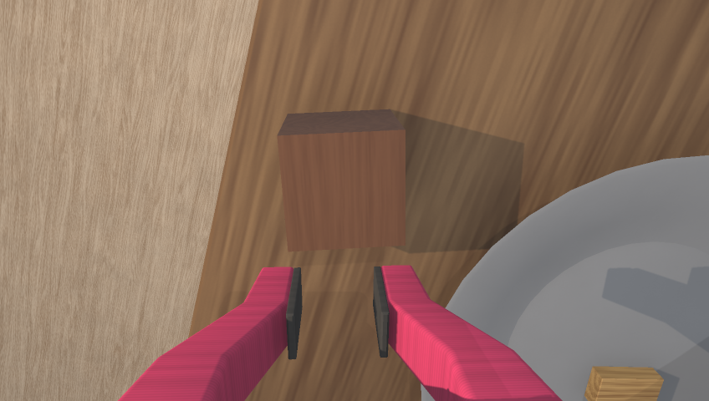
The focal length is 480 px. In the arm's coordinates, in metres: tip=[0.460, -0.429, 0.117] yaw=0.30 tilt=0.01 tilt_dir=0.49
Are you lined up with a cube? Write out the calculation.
Cube: at (343, 180)
Where the gripper would land: (334, 206)
Offset right in the picture ≈ 0.003 m
Offset up in the picture ≈ 0.011 m
Picture right, in the arm's axes = (cos(yaw), sin(yaw)) = (cos(0.30), sin(0.30)) = (0.955, 0.296)
Picture up, in the arm's axes = (-sin(yaw), cos(yaw)) = (-0.296, 0.955)
Move = offset right × picture right + offset up × picture up = 0.003 × (0.955, 0.296) + 0.011 × (-0.296, 0.955) = (0.000, 0.011) m
Target = tip + move = (0.460, -0.429) + (0.000, 0.011) = (0.460, -0.418) m
Distance to move = √(0.000² + 0.011²) = 0.011 m
Lined up (within 0.02 m)? 0.011 < 0.02, so yes
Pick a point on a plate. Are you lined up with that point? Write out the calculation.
Plate: at (604, 281)
Where the gripper would land: (334, 206)
Offset right in the picture ≈ 0.142 m
Offset up in the picture ≈ -0.061 m
Picture right, in the arm's axes = (cos(yaw), sin(yaw)) = (cos(0.30), sin(0.30)) = (0.955, 0.296)
Picture up, in the arm's axes = (-sin(yaw), cos(yaw)) = (-0.296, 0.955)
Move = offset right × picture right + offset up × picture up = 0.142 × (0.955, 0.296) + (-0.061) × (-0.296, 0.955) = (0.154, -0.016) m
Target = tip + move = (0.460, -0.429) + (0.154, -0.016) = (0.614, -0.445) m
Distance to move = √(0.154² + (-0.016)²) = 0.155 m
Lined up (within 0.02 m)? 0.155 ≥ 0.02, so no
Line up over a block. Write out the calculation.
Block: at (623, 383)
Where the gripper would land: (334, 206)
Offset right in the picture ≈ 0.158 m
Offset up in the picture ≈ -0.118 m
Picture right, in the arm's axes = (cos(yaw), sin(yaw)) = (cos(0.30), sin(0.30)) = (0.955, 0.296)
Picture up, in the arm's axes = (-sin(yaw), cos(yaw)) = (-0.296, 0.955)
Move = offset right × picture right + offset up × picture up = 0.158 × (0.955, 0.296) + (-0.118) × (-0.296, 0.955) = (0.186, -0.066) m
Target = tip + move = (0.460, -0.429) + (0.186, -0.066) = (0.646, -0.495) m
Distance to move = √(0.186² + (-0.066)²) = 0.197 m
Lined up already (within 0.02 m)? 0.197 ≥ 0.02, so no
